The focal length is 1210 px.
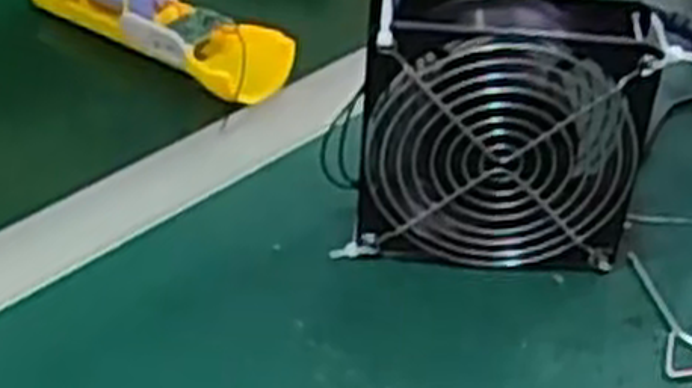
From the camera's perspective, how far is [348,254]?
54.7 centimetres

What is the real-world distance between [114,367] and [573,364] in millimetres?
188

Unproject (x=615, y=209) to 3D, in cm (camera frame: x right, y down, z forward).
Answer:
(11.7, 0.6, 51.9)

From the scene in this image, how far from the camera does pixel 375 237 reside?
1.777 ft

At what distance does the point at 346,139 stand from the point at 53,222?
13.6cm

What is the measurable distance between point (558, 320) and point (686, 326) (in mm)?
57

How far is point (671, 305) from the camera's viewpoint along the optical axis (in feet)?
1.734

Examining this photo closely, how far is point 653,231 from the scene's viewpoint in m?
0.569

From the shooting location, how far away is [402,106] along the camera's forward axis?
0.494 metres

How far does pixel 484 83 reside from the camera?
0.485 metres

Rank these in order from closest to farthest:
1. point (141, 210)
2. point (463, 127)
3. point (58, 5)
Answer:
1. point (463, 127)
2. point (141, 210)
3. point (58, 5)

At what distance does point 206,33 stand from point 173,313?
191 mm

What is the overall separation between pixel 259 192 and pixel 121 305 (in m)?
0.097

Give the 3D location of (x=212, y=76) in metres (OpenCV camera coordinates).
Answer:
(-0.068, -0.060, 0.629)

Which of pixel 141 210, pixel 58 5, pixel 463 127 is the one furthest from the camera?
pixel 58 5

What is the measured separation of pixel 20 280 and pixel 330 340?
136mm

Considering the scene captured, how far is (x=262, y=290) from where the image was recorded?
53.0cm

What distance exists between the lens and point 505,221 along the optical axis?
0.524 m

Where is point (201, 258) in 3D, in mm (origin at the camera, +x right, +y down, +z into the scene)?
(-63, 29, 539)

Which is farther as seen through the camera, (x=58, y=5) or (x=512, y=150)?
(x=58, y=5)

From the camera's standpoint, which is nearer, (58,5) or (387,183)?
(387,183)

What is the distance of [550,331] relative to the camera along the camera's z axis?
516 mm

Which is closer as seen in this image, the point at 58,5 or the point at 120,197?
the point at 120,197
